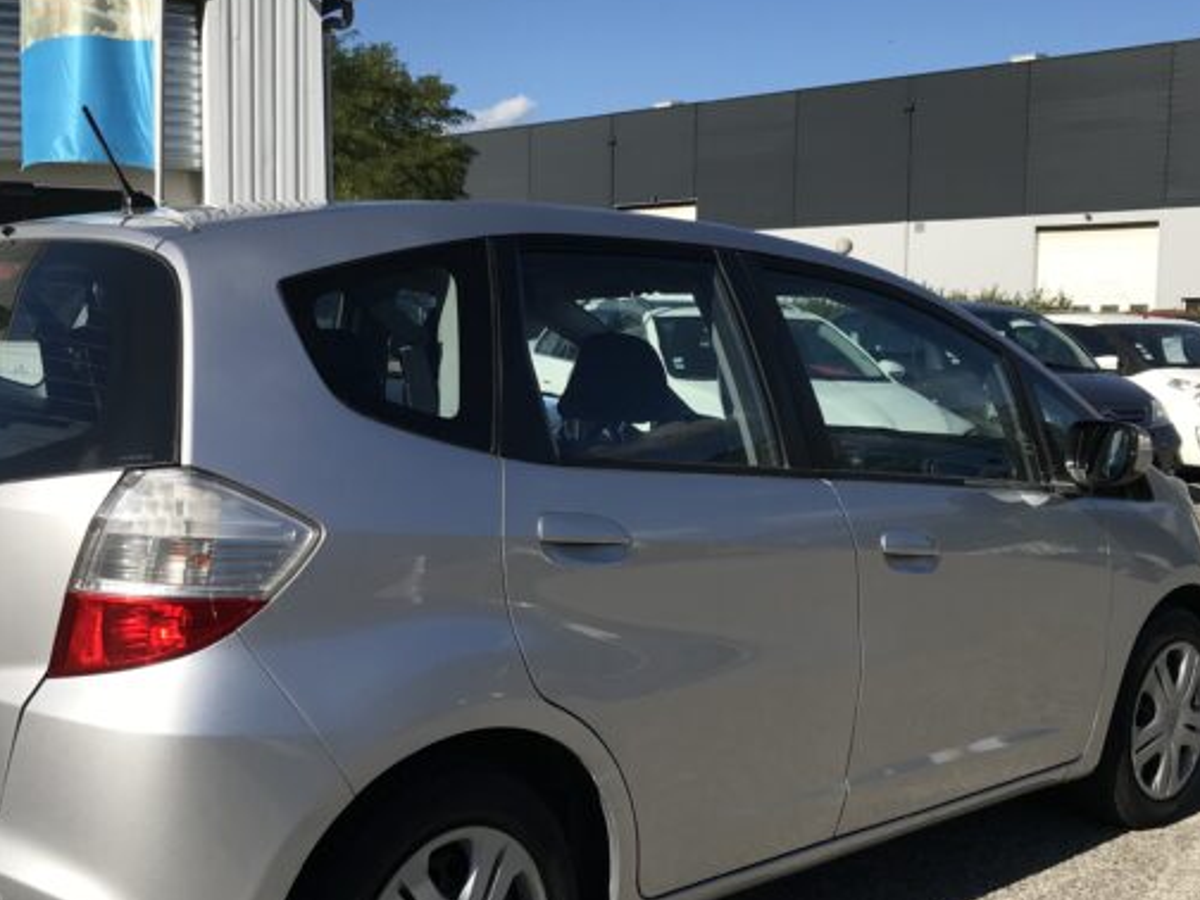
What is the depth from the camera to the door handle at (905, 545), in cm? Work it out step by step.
Opposite edges: (878, 547), (939, 548)
Real size parallel to the image plane: about 11.7 cm
Size in pixels = sqrt((939 - 878)^2 + (548 - 547)^2) = 61 px
Focal length: about 1540 px
Depth = focal length * real size / size in pixels = 1540 * 11.7 / 61 = 295.4 cm
